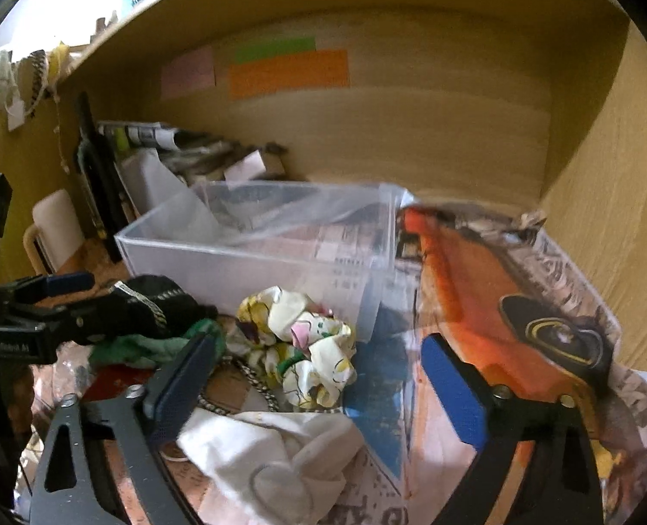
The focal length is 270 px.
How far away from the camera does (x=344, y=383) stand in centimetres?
13.5

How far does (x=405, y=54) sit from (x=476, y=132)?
151mm

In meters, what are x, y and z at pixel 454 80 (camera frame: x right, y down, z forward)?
(0.183, -0.253, 0.272)

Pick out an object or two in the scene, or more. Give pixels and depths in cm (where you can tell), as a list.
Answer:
- bin (255, 255): 17.6 cm
- white cloth (277, 457): 8.6 cm
- cream mug (53, 229)
- floral scrunchie (302, 345): 14.3 cm

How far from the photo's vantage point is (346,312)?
0.619 ft

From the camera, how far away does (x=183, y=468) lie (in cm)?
10.8

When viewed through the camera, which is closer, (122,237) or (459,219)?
(122,237)

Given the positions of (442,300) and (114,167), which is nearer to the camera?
(442,300)

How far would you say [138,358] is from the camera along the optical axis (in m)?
0.14

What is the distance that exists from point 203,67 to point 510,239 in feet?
1.97

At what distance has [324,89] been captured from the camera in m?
0.34

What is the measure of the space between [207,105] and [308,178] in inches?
9.52

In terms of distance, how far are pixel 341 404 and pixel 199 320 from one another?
12.5 cm

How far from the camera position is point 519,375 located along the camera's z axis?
5.81 inches

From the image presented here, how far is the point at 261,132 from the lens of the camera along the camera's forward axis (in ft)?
1.32

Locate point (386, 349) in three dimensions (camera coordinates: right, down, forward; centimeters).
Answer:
(4.9, 6.7, 19.4)

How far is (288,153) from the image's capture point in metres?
0.41

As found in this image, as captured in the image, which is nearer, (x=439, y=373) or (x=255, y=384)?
(x=439, y=373)
